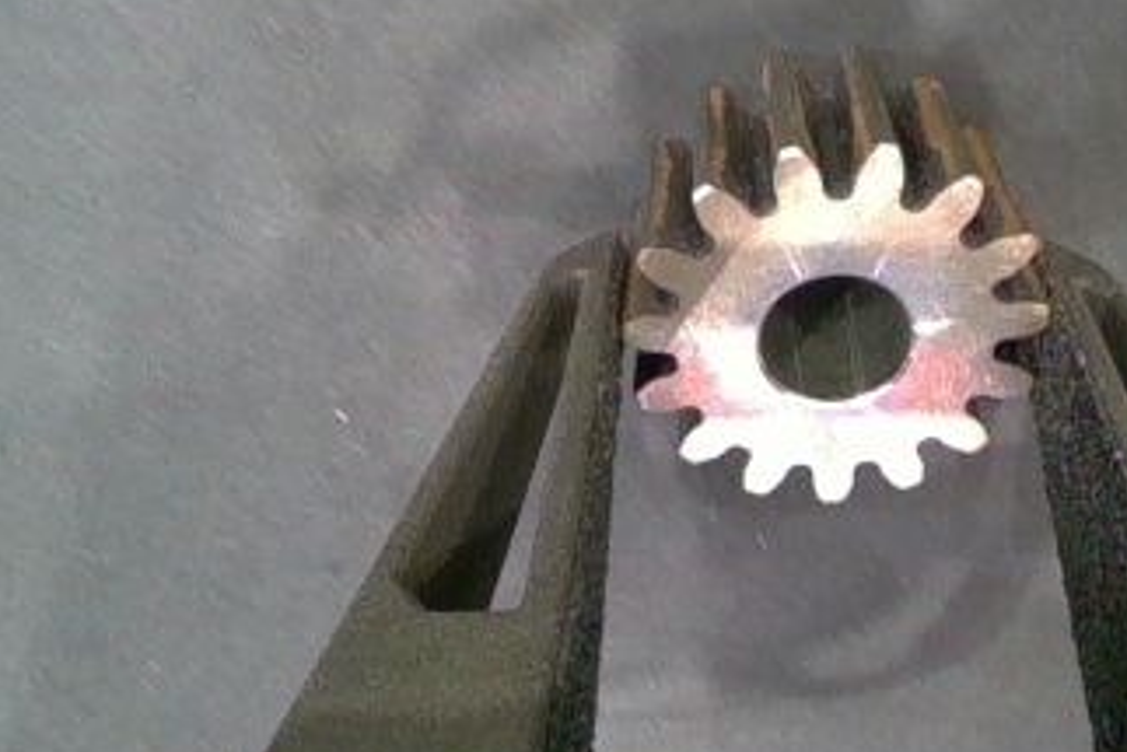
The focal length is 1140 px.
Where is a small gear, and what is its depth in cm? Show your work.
Pixel: (831, 323)
Edge pixels: (641, 247), (1049, 310)
Span in pixels = sqrt((1049 - 641)^2 + (310 - 247)^2) = 413 px
True span: about 4.0 cm
Depth = focal length * true span / span in pixels = 1140 * 4.0 / 413 = 11.0 cm
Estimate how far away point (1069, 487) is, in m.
0.106
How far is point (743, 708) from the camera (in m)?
0.179
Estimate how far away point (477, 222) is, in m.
0.130
